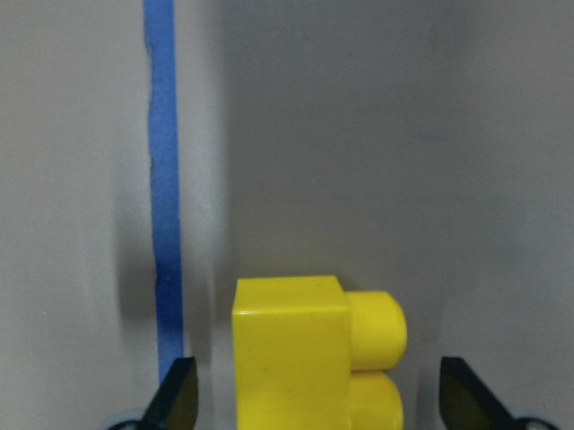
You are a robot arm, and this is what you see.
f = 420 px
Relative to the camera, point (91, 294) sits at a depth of 161mm.
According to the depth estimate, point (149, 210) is 155mm from the camera.
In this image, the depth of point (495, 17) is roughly 148mm.
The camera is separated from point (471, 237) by 162mm.
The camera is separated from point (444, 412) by 143mm.
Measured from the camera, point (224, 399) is 169mm away.
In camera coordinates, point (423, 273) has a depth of 164mm.
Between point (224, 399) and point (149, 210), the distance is 82mm.
